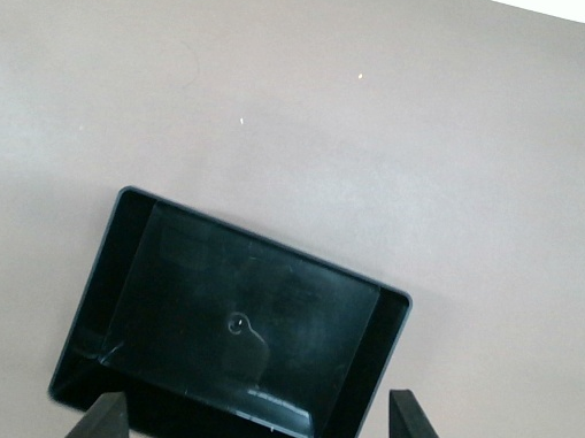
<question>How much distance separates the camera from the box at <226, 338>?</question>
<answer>Roughly 552 mm</answer>
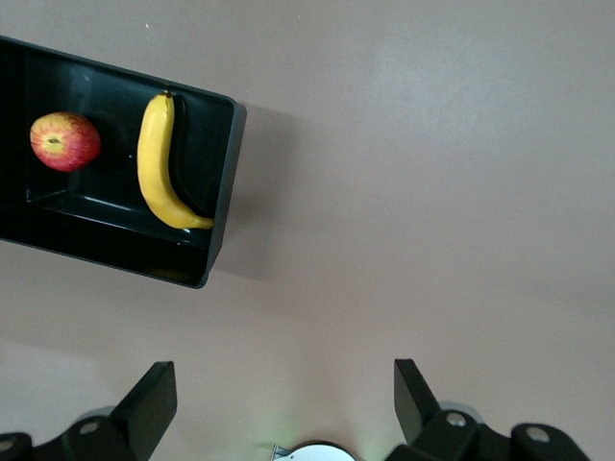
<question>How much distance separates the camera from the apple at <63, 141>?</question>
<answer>Roughly 461 mm</answer>
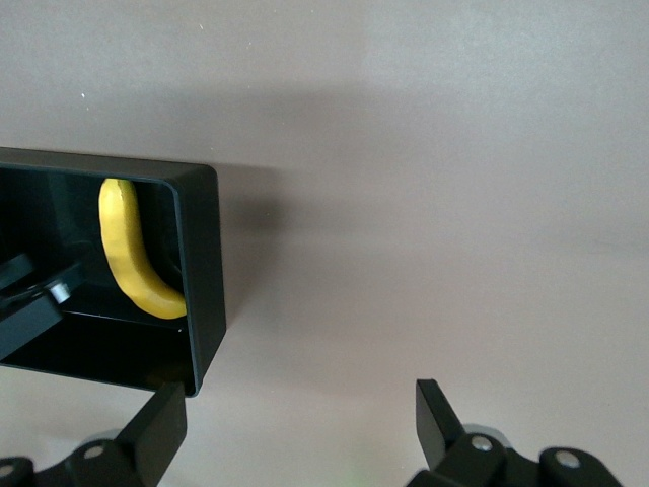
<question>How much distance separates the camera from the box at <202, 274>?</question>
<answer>Roughly 407 mm</answer>
